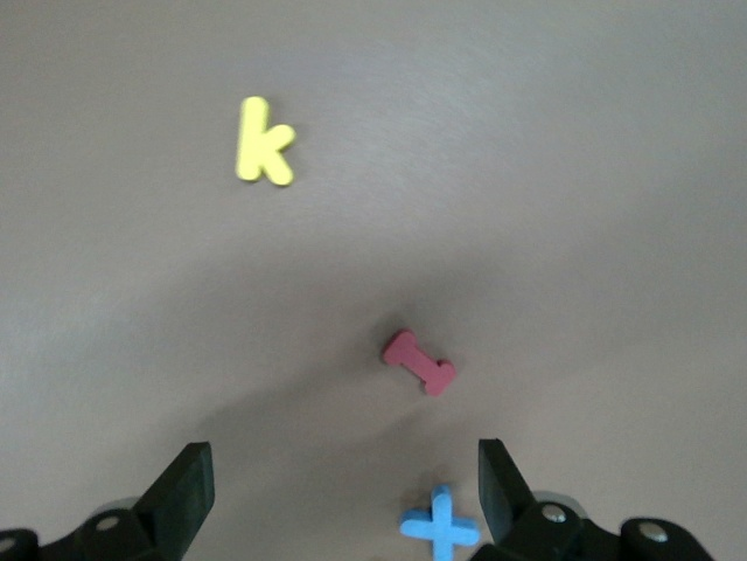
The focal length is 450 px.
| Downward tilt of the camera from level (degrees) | 81 |
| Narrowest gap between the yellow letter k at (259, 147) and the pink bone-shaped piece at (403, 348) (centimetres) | 7.9 |
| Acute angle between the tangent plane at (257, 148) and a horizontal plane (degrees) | 4 |
